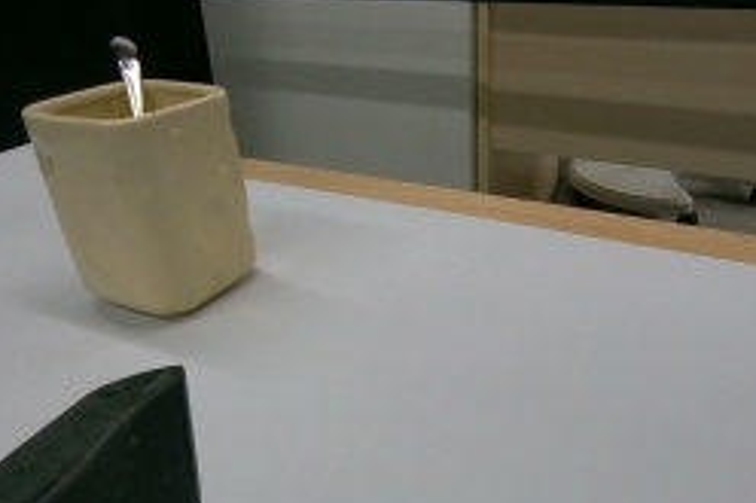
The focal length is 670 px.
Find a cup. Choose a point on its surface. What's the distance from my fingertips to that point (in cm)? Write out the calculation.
Where the fingertips would meet: at (490, 389), depth ~ 11.2 cm
Cup: at (144, 184), depth ~ 31.8 cm
Ahead = object depth - fingertip depth = 31.8 - 11.2 = 20.6 cm
Right of the fingertips ~ -15.0 cm
Down from the fingertips ~ -8.6 cm
Distance = sqrt(ahead**2 + right**2 + down**2) = sqrt(20.6**2 + (-15.0)**2 + (-8.6)**2) = 26.9 cm
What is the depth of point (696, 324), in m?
0.34
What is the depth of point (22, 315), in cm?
37.7
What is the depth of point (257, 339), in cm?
34.7
